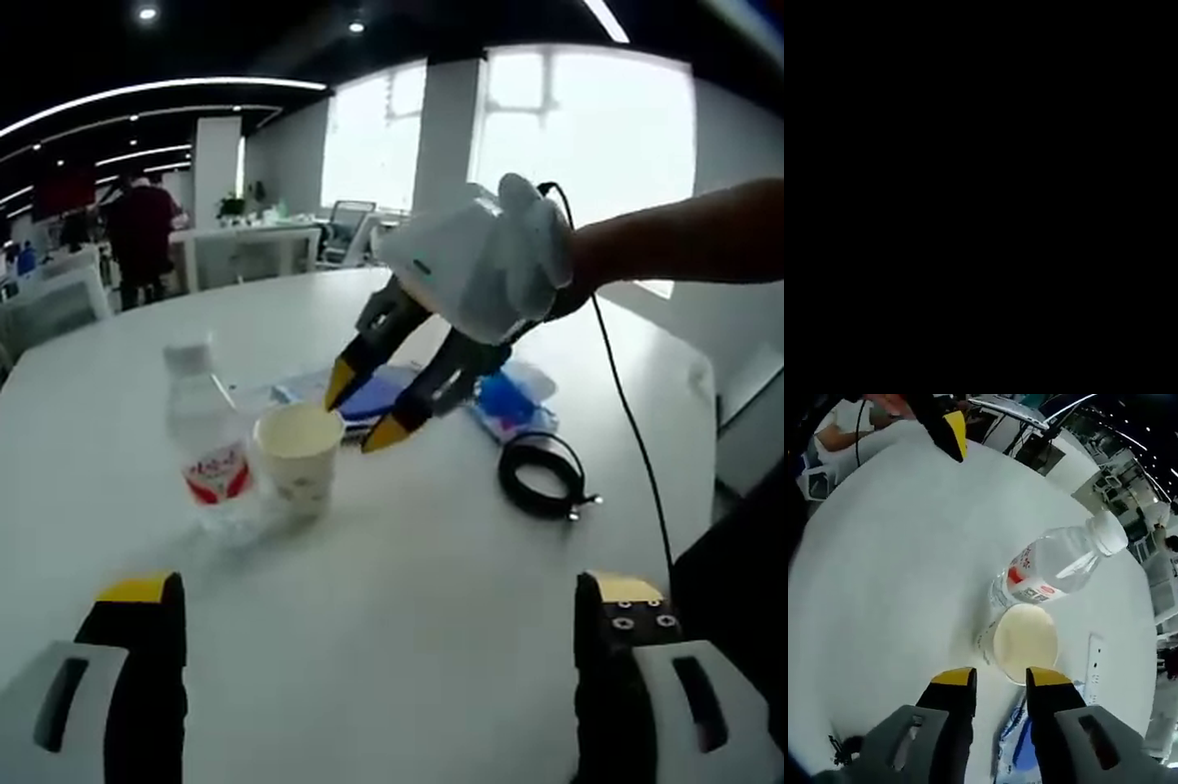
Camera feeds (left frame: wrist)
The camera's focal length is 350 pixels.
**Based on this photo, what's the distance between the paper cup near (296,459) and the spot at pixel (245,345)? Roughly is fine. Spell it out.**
Three hundred eighty-three millimetres.

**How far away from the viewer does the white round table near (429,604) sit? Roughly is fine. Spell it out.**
Two hundred twenty-four millimetres.

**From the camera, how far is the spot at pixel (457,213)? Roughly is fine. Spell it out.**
One hundred forty-one millimetres.

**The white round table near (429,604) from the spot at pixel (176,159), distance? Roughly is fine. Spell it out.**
Six thousand three hundred eleven millimetres.

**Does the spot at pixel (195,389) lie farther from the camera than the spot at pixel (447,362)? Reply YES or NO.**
NO.

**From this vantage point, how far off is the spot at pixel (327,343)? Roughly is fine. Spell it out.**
Five hundred seventy-five millimetres.

